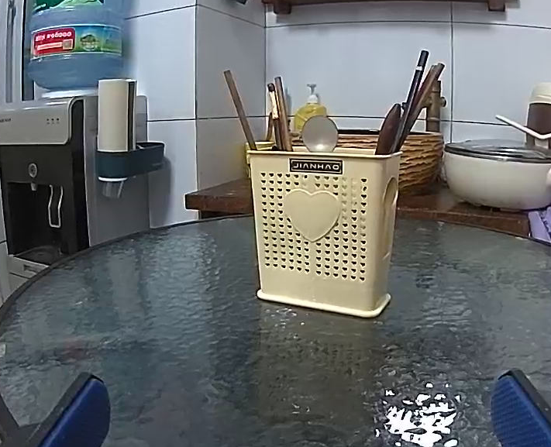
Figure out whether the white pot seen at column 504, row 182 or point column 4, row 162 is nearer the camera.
The white pot seen at column 504, row 182.
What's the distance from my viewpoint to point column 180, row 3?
113.9 centimetres.
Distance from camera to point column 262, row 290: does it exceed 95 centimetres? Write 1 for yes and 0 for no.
0
